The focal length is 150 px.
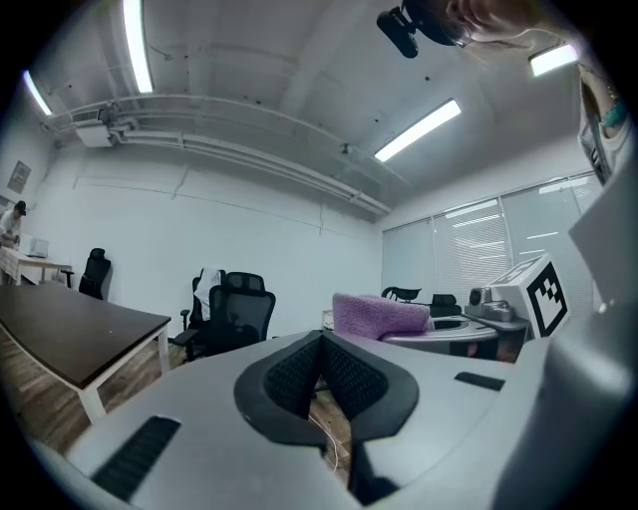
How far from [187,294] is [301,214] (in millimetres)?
2144

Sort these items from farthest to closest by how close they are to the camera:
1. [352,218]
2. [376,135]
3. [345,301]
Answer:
[352,218], [376,135], [345,301]

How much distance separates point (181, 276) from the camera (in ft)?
5.326

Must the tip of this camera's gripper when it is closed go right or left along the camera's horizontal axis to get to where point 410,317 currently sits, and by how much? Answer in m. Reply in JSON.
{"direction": "right", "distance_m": 0.080}

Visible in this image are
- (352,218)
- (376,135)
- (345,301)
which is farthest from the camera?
(352,218)

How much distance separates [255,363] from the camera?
68mm

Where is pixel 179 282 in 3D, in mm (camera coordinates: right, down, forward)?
(-1876, 342, 1600)

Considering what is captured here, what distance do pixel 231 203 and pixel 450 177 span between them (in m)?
3.553

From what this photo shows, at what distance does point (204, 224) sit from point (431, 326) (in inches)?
99.04

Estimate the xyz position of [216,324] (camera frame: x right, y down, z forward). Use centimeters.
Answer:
(-75.7, 50.0, 94.3)

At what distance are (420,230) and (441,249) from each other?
508mm

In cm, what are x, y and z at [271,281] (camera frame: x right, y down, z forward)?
(-70.4, 36.5, 219.2)

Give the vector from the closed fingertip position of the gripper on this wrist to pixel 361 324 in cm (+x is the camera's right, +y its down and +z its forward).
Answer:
(3.4, 1.3, 2.9)

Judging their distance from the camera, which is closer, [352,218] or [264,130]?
[264,130]

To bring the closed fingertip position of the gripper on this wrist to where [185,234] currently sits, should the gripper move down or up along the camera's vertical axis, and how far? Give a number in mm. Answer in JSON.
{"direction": "up", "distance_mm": 374}

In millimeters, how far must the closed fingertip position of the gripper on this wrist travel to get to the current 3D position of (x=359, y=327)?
47

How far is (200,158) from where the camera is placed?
1.859m

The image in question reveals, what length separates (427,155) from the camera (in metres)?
2.160

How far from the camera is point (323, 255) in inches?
103.97

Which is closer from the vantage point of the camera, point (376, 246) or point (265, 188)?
point (265, 188)

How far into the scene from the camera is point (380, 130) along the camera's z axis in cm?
205.3

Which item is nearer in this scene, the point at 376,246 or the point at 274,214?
the point at 274,214

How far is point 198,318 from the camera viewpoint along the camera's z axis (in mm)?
1510

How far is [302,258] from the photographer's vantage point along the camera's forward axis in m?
2.459

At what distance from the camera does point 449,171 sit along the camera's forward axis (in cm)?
186.0

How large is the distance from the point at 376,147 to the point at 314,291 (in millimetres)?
2916

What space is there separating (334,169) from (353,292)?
7.824 feet
